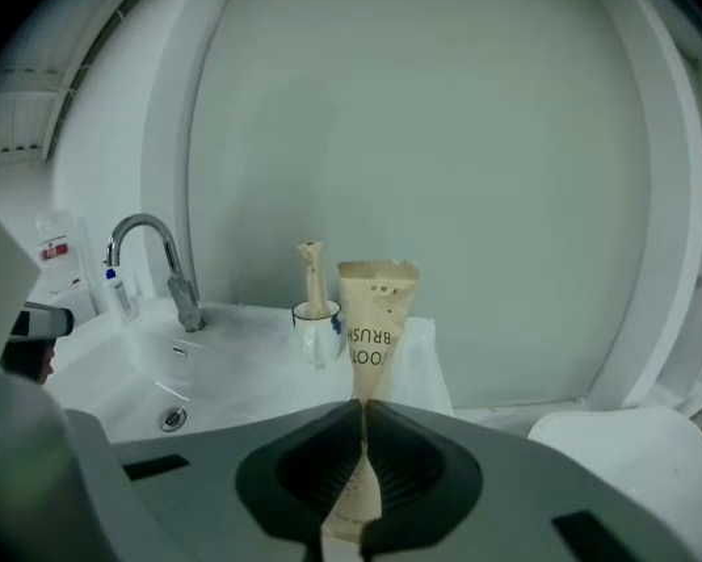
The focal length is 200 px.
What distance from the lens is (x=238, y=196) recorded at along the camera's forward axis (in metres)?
0.502

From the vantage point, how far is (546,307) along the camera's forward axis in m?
0.392

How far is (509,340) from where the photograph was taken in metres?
0.439

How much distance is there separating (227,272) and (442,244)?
606 mm

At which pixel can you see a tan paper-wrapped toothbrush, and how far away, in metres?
(310, 273), 0.326 metres

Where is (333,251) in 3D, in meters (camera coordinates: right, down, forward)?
(-0.042, -0.072, 0.484)

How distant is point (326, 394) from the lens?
0.832ft

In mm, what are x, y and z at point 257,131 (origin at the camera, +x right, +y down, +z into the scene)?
(-251, -396, 447)

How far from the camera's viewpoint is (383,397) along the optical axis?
10.2cm

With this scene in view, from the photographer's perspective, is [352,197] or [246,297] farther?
[246,297]

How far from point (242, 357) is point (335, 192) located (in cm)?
39.9

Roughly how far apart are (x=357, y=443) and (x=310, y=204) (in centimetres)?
47.8

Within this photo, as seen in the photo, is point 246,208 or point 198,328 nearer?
point 198,328

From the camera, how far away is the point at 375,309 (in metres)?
0.113

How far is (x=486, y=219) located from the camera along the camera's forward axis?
388 millimetres

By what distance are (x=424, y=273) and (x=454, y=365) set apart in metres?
0.291

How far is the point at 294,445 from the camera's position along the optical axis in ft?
0.183

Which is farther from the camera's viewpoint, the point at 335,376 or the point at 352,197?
the point at 352,197
